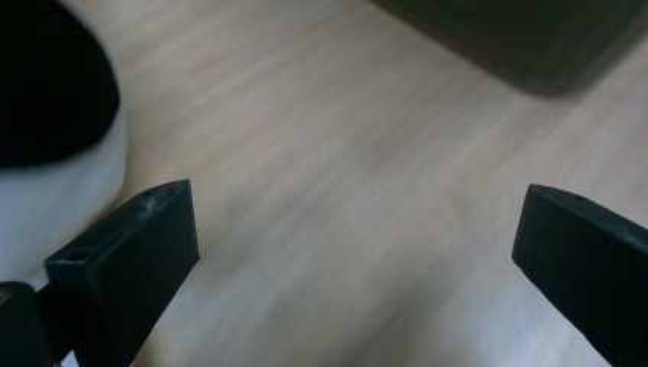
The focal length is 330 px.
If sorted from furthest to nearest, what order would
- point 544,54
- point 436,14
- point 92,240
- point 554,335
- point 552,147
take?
point 436,14 → point 544,54 → point 552,147 → point 554,335 → point 92,240

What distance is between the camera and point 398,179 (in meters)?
0.15

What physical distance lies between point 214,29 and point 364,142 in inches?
4.94

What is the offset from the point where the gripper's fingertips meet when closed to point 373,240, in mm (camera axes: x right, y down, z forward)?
(11, 16, 25)

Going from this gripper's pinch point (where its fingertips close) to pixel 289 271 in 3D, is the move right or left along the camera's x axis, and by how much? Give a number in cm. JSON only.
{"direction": "left", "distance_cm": 2.4}

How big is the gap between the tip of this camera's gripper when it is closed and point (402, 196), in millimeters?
41

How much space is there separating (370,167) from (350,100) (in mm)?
41

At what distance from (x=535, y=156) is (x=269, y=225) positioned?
124mm

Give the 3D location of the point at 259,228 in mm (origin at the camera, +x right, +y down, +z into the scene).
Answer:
(-28, 19, 144)

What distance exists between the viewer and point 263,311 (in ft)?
0.42

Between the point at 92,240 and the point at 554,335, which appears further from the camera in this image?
the point at 554,335

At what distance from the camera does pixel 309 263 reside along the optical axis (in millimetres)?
136

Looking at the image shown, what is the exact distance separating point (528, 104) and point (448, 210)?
0.07 m

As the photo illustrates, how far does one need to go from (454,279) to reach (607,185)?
3.19 inches

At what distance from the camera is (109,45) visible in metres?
0.21

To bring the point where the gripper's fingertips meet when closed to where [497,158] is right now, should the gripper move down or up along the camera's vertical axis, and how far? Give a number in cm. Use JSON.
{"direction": "up", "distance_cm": 1.9}

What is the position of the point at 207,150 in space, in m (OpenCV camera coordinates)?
(-0.058, -0.017, 0.165)

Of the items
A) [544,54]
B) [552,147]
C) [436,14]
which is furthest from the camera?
[436,14]

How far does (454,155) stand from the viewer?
0.505ft

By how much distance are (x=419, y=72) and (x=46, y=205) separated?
190 mm

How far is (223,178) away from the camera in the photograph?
0.16 metres

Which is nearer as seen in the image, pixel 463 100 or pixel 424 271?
pixel 424 271

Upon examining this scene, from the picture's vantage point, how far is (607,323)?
6.5 centimetres

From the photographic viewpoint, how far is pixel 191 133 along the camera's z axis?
0.560 feet

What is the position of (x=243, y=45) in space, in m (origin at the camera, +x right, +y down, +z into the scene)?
(-0.048, -0.083, 0.198)

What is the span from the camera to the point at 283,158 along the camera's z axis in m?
0.16

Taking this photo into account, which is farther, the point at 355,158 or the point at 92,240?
the point at 355,158
